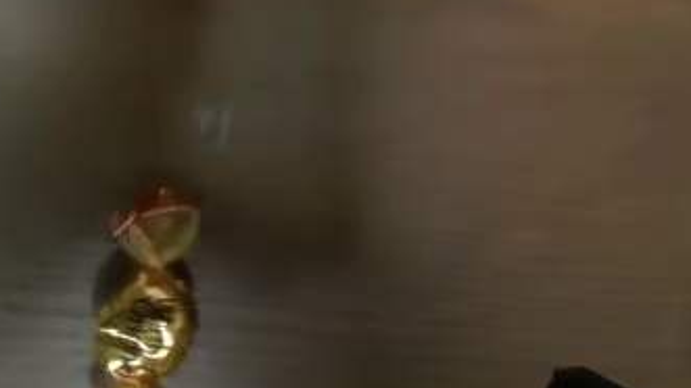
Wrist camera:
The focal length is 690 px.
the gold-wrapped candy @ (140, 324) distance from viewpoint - 14 cm
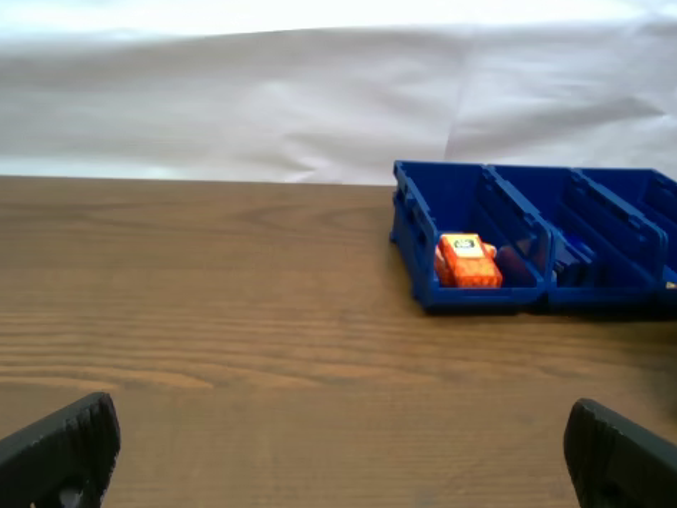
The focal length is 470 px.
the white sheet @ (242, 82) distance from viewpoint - 55 cm
